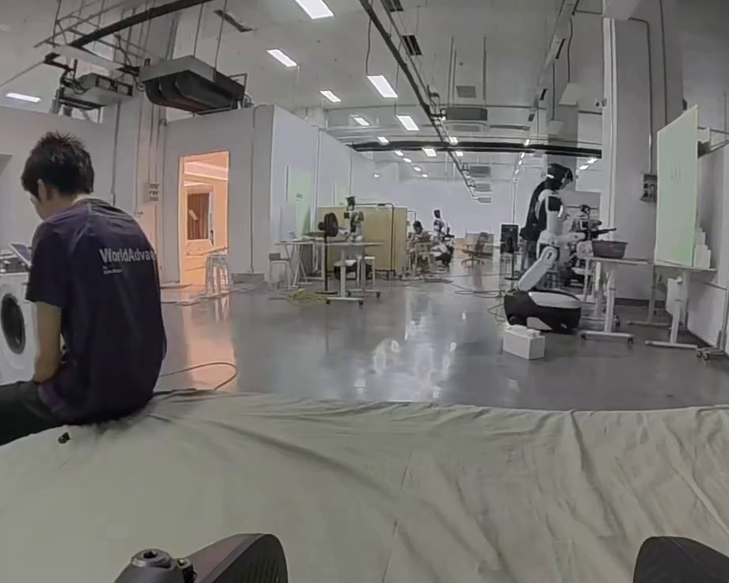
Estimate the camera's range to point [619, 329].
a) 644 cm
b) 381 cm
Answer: b
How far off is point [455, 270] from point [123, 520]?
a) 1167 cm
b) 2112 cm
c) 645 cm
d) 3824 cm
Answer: c
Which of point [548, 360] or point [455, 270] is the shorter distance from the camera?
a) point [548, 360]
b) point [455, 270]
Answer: a
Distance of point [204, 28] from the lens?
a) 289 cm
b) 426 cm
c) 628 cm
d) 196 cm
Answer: c
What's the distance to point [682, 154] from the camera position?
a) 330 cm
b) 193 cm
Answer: a
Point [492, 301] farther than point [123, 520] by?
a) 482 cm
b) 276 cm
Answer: a
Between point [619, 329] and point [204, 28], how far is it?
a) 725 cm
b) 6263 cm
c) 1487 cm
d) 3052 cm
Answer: a
